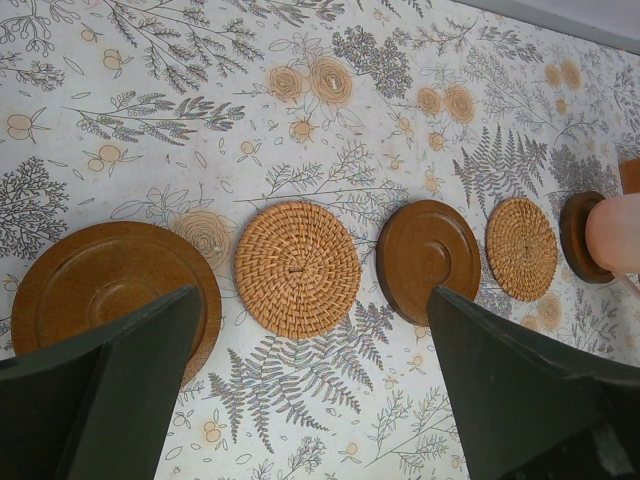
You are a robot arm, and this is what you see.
1. How far in front of the tool tip does the dark coaster near (427, 245) sit along the gripper's axis, ignoring sideways offset?
A. 135mm
B. 793mm
C. 439mm
D. 243mm
A
2. Looking at this frame, how far are the fingertips from the woven coaster near (296, 259)?
A. 35mm
B. 68mm
C. 132mm
C
3. Compute the lateral displacement of the dark coaster near (427, 245) from the center of the fingertips.
A. 95mm to the right
B. 95mm to the left
A
